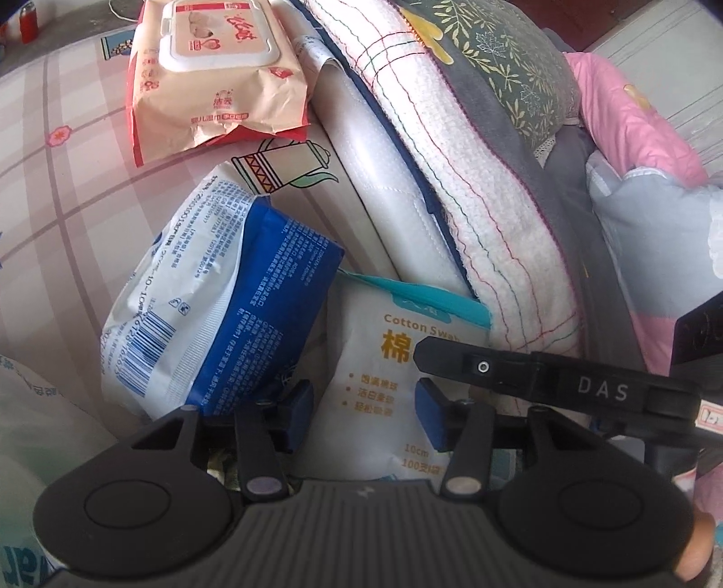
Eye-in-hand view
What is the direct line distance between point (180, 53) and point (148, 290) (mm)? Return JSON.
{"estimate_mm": 153}
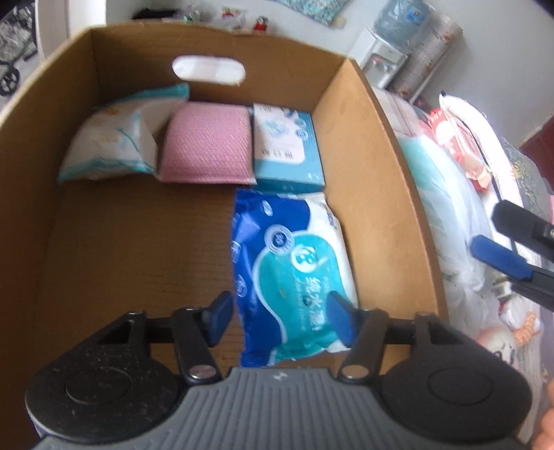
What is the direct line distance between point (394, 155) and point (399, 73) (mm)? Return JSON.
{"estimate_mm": 1858}
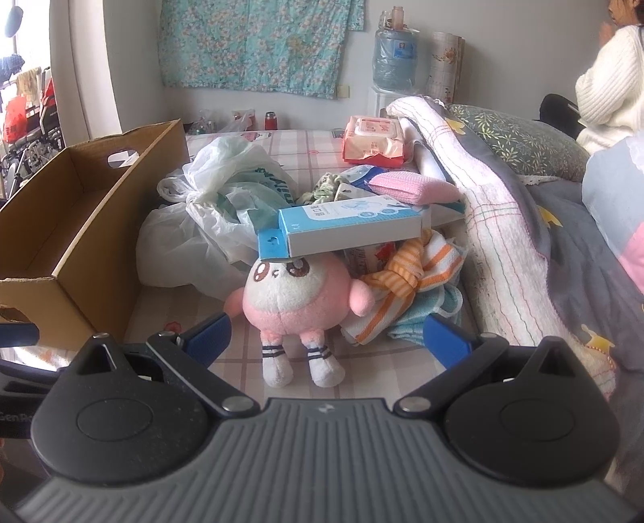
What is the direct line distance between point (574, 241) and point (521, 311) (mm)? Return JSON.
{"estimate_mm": 203}
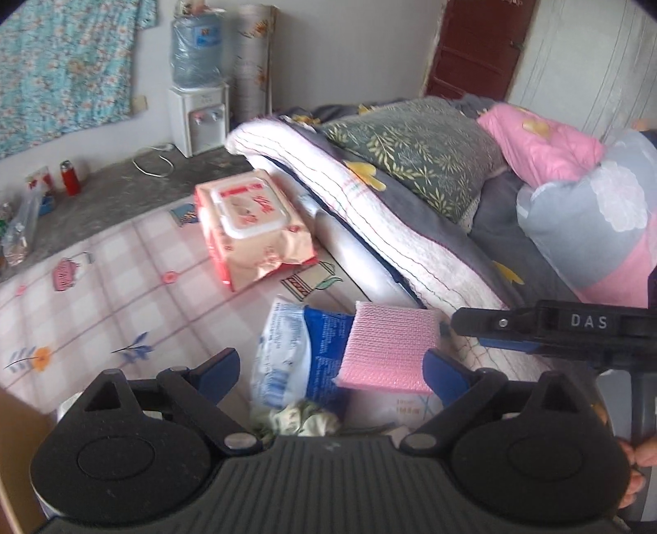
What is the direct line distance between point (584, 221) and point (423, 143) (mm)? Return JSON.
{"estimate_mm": 285}
